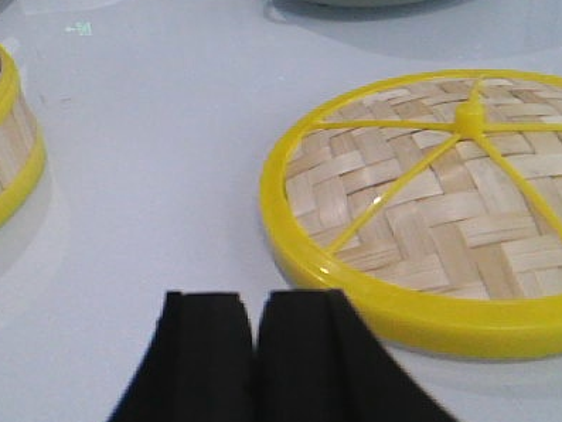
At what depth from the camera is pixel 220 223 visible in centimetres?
38.8

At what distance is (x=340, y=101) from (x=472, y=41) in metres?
0.148

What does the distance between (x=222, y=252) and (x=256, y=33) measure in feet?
0.914

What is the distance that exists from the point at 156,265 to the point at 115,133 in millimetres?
150

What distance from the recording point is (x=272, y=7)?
2.059 feet

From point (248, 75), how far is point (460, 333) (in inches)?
11.69

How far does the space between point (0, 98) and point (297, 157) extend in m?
0.178

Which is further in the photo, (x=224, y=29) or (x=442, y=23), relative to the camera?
(x=224, y=29)

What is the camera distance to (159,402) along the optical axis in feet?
0.289

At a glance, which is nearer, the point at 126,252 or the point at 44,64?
the point at 126,252

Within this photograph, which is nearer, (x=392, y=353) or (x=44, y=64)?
(x=392, y=353)

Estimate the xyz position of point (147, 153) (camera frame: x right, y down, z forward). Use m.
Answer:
(-0.088, -0.038, 0.454)

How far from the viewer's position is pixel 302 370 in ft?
0.319

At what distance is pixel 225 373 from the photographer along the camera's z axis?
0.312 ft

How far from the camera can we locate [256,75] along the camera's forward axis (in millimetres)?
525

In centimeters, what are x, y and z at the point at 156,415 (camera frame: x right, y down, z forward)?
(-1.5, 2.4, 8.5)

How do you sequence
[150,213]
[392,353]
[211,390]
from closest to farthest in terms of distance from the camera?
[211,390], [392,353], [150,213]

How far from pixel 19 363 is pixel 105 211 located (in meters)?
0.110

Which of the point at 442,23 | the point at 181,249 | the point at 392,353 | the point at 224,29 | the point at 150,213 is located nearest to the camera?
the point at 392,353

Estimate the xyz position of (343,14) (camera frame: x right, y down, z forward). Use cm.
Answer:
(5.4, -16.9, 59.3)

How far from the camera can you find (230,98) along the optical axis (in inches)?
19.76

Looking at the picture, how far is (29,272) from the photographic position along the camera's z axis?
0.374m

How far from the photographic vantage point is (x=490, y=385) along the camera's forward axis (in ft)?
0.949
